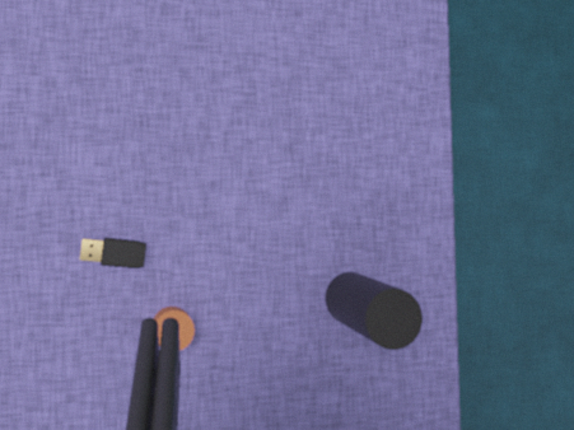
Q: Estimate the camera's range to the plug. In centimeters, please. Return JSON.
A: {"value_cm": 39.1}
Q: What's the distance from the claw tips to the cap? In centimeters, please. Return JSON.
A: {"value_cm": 22.4}
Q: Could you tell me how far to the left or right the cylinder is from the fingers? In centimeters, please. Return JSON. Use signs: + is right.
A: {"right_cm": 9.7}
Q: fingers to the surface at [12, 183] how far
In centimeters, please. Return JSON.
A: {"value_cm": 24.2}
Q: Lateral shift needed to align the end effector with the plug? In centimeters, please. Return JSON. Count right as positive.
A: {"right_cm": -4.0}
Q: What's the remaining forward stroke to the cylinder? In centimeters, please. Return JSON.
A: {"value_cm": 16.2}
